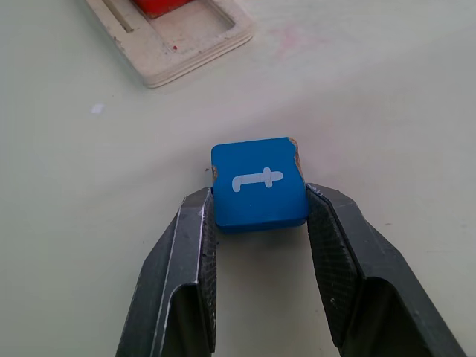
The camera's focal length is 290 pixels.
Input: What distance separates the blue block near 258,181 from the camera?
Output: About 3.9 inches.
Input: What width must the gripper clear to close on the blue block near 258,181?
Output: Approximately 1.2 inches.
